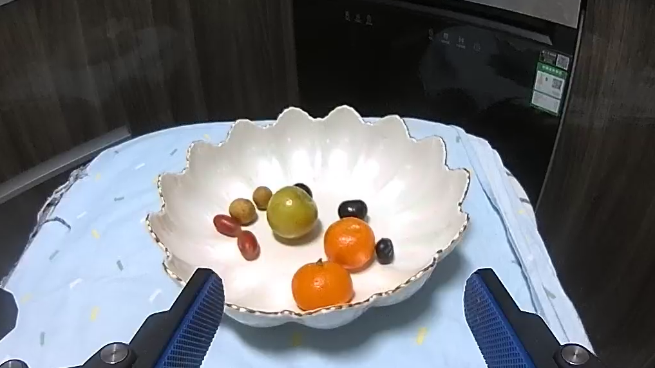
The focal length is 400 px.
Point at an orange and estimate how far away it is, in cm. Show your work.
Pixel: (322, 282)
Edge pixels: (292, 289), (350, 278)
Span in the image = sqrt((350 - 292)**2 + (289 - 278)**2) = 59 px
Actual span ~ 4.4 cm
Distance = focal length * actual span / span in the image = 400 * 4.4 / 59 = 29.8 cm
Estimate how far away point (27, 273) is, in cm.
31.7
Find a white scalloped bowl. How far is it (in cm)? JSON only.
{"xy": [346, 157], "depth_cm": 44.7}
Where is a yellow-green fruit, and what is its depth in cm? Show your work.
Pixel: (290, 210)
Edge pixels: (273, 195), (309, 231)
Span in the image = sqrt((309 - 273)**2 + (231 - 195)**2) = 51 px
Actual span ~ 4.6 cm
Distance = focal length * actual span / span in the image = 400 * 4.6 / 51 = 36.1 cm
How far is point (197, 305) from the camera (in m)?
0.10
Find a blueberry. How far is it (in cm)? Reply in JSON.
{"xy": [386, 253], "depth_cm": 33.1}
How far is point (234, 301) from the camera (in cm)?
30.0
